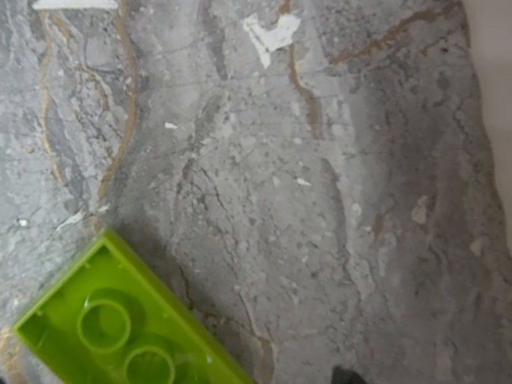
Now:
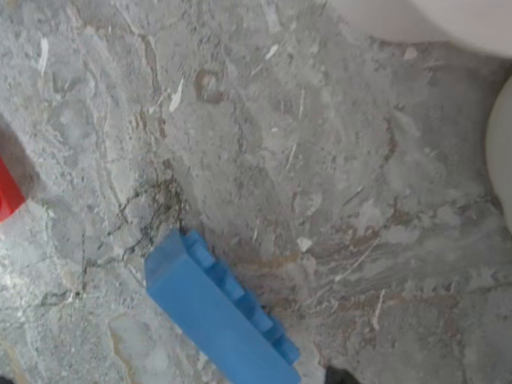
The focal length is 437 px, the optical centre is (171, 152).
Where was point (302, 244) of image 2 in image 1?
out of view
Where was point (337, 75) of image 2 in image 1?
out of view
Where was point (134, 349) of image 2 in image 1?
out of view
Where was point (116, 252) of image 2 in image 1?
out of view
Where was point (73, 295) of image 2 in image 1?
out of view
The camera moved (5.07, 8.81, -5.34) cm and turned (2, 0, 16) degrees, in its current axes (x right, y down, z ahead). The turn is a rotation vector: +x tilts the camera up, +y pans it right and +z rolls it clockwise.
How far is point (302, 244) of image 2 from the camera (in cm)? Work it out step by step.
Match in image 1: out of view, so can't triangulate
Depth by eye: about 18.8 cm
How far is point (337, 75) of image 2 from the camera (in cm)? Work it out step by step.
Match in image 1: out of view, so can't triangulate
Depth by eye: about 18.1 cm
